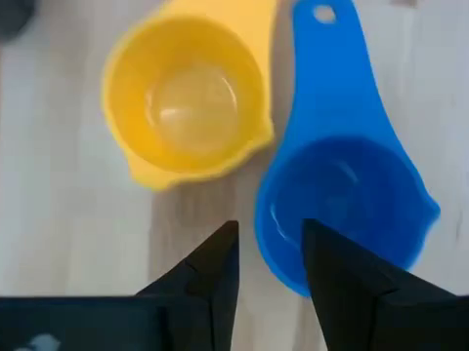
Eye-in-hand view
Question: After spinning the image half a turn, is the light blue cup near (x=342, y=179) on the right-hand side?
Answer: No

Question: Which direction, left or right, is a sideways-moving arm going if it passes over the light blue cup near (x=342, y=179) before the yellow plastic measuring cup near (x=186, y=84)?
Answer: Left

